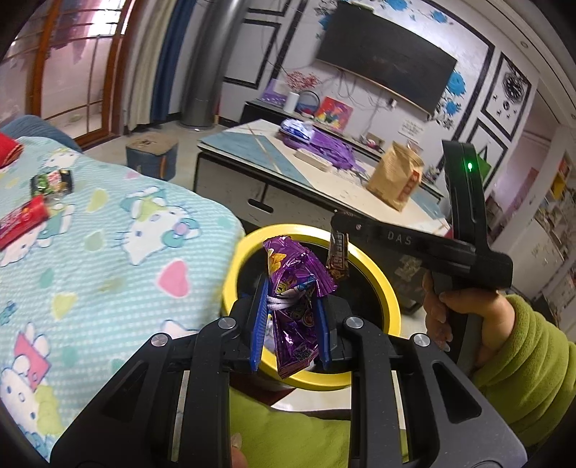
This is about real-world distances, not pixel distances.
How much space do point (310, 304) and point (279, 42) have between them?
246.9 cm

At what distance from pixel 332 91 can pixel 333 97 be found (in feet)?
0.187

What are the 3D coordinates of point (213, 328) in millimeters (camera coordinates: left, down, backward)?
(28, 37, -73)

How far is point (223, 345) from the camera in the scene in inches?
2.68

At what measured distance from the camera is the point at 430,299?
0.159 meters

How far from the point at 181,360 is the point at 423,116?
2.391 meters

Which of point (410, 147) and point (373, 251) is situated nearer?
point (373, 251)

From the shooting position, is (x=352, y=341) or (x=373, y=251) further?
(x=373, y=251)

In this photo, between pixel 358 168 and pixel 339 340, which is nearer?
pixel 339 340

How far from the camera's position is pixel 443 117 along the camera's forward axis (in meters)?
1.583

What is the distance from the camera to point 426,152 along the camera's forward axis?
71.99 inches

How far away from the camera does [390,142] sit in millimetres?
1908

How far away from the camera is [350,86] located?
5.721 feet

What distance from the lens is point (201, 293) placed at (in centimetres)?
17.6

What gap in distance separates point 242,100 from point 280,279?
2.480m

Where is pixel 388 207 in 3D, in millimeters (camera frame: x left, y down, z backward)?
(-419, -93, -859)

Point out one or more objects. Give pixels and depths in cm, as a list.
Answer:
- yellow-rimmed black trash bin (388, 290): 33.3 cm
- crumpled purple snack wrapper (293, 288): 10.9 cm

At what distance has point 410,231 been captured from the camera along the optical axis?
136 mm
